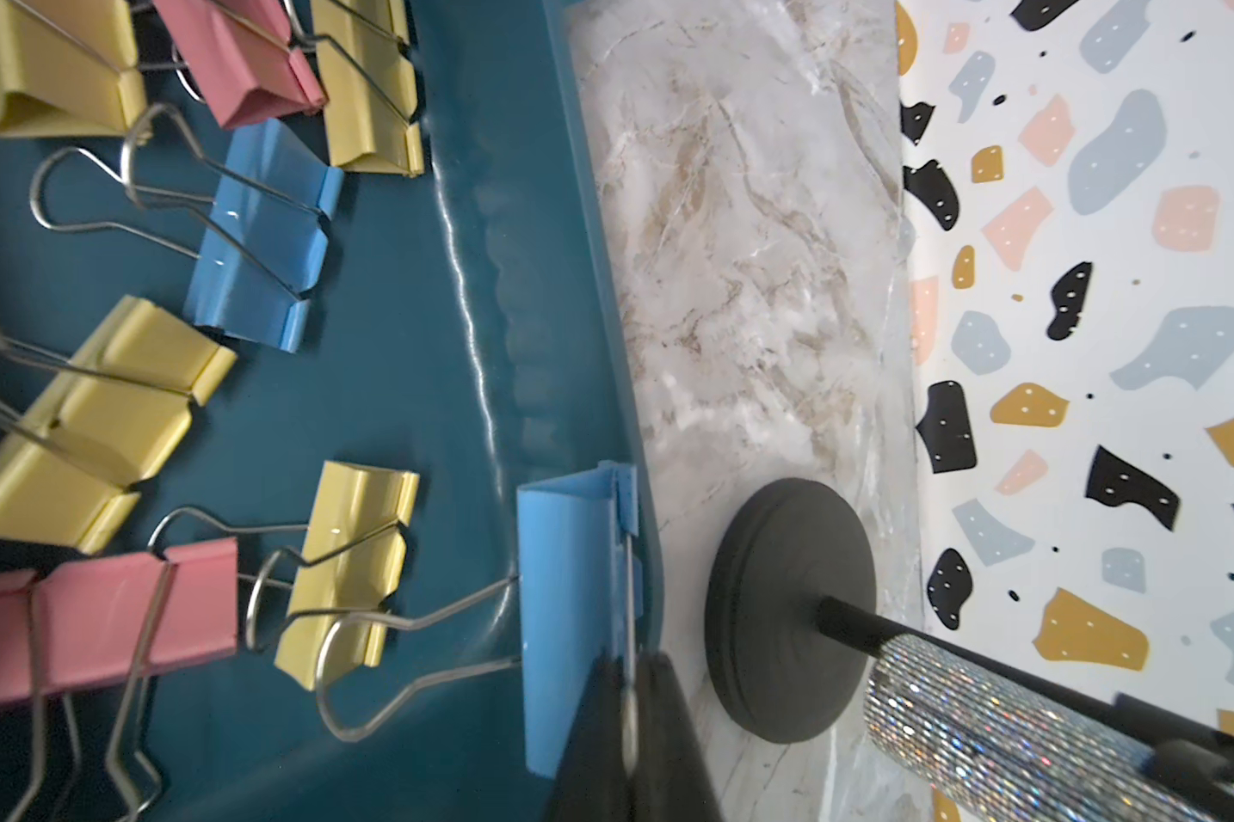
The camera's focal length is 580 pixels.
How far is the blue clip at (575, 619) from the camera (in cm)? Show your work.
Real span ≈ 2.1 cm
Endpoints: (520, 622), (636, 617)
Span in the image = √((636 - 520)² + (622 - 617)²) = 116 px
Depth = focal length × real span / span in the image = 580 × 2.1 / 116 = 10.5 cm
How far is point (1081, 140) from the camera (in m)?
0.335
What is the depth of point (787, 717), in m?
0.260
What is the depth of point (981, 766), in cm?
16.6
